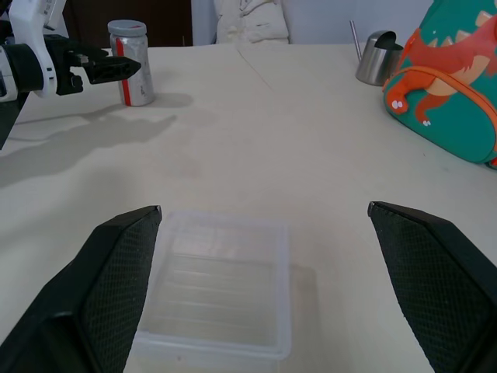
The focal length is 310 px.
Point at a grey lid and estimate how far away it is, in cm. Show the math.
Location: (121, 27)
Endpoints: (108, 26), (146, 29)
Size in the image = √((146 − 108)² + (29 − 26)²) = 38 px
Actual size ≈ 5.0 cm
Depth = focal length × actual size ÷ size in the image = 310 × 5.0 ÷ 38 = 40.8 cm
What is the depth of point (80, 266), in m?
0.064
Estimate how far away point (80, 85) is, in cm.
37.8
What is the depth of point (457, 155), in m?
0.437
